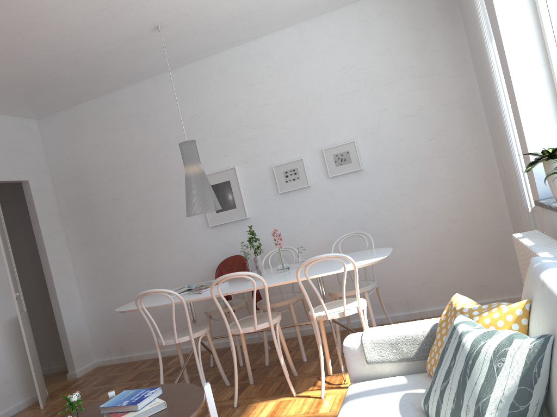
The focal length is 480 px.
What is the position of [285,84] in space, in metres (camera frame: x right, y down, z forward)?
(0.06, -1.26, 4.58)

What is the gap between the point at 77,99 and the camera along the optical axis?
5124 millimetres

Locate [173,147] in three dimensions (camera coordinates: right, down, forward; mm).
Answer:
(-1091, -716, 5000)

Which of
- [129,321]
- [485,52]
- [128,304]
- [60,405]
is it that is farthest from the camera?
[129,321]

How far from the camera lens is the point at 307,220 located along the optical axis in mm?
4629

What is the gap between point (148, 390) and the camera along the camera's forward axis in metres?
1.76

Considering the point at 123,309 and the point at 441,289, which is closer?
the point at 123,309

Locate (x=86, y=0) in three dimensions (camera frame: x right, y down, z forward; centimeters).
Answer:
(-127, -144, 320)

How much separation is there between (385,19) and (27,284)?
4926mm

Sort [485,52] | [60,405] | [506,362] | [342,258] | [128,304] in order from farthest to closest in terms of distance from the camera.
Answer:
[60,405] > [128,304] > [342,258] > [485,52] > [506,362]

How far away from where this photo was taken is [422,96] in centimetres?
421

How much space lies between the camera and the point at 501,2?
2992 mm

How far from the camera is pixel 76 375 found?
5197mm

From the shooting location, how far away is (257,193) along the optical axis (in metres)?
4.76

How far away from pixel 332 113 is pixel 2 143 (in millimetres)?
3397

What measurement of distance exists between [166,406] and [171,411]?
0.15 feet

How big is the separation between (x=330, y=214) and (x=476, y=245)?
131cm

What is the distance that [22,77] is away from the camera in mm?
4220

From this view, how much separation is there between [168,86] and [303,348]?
2944 mm

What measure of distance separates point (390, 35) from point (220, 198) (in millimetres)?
2201

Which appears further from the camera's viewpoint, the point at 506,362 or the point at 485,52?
the point at 485,52

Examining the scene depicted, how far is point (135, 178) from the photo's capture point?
517 centimetres

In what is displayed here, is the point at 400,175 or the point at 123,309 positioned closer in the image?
the point at 123,309
